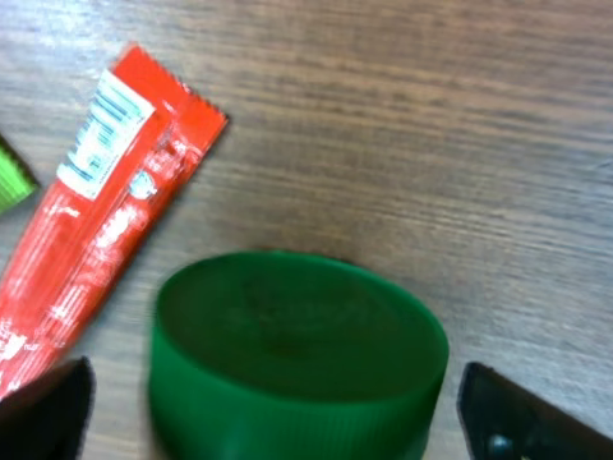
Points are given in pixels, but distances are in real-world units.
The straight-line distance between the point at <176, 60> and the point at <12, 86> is 5.2 centimeters.
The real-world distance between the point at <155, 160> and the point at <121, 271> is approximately 3.8 centimeters.
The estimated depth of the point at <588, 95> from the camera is 11.1 centimeters.
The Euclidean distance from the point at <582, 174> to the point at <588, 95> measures 2.1 centimeters.
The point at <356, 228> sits 12.4 centimeters from the camera.
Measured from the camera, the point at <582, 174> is 11.7 centimeters away.
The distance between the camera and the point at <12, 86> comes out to 11.7 centimeters.
